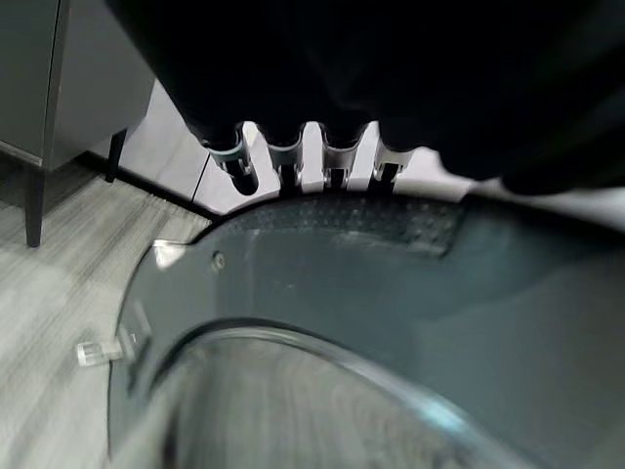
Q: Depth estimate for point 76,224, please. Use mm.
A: 688 millimeters
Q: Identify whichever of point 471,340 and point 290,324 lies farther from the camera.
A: point 290,324
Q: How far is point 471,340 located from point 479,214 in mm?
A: 27 millimeters
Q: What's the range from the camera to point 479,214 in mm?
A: 65 millimeters
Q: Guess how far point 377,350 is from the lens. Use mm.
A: 75 millimeters
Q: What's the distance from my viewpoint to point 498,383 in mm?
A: 61 millimeters
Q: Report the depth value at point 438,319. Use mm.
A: 68 millimeters
